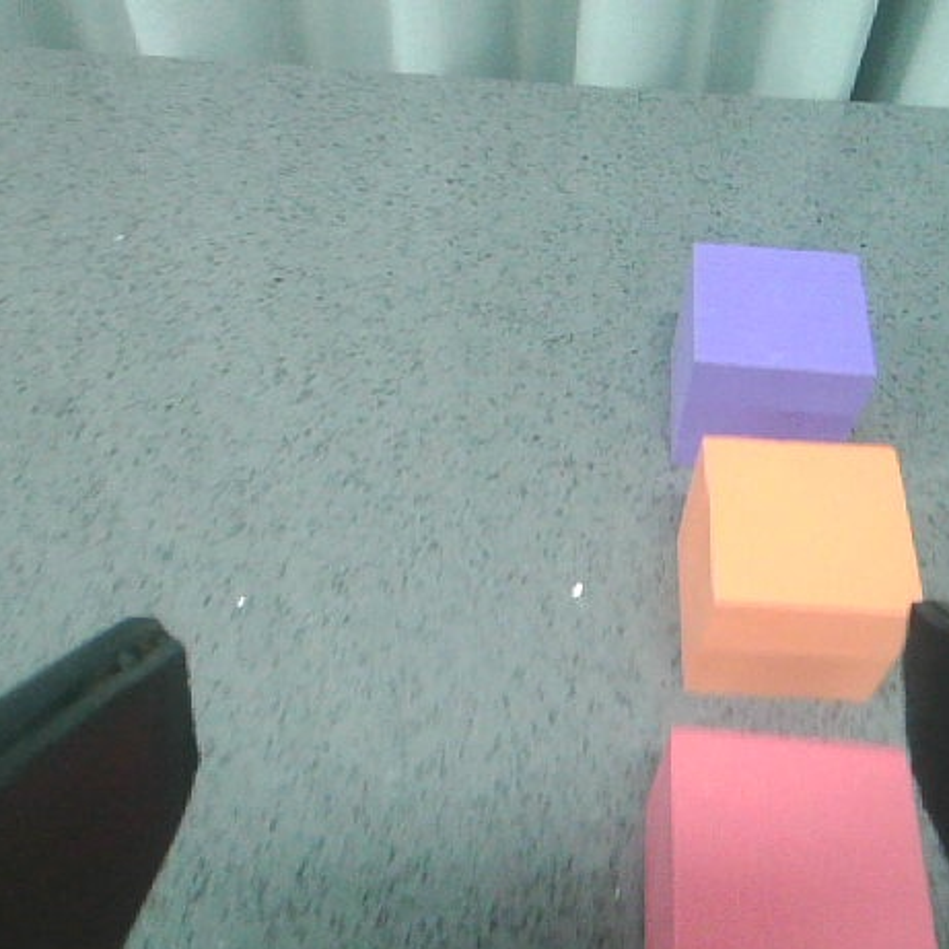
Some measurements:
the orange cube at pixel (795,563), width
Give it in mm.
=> Best guess: 78mm.
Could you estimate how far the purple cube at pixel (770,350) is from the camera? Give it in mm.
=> Its depth is about 337mm.
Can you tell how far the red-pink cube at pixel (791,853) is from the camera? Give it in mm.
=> Roughly 236mm.
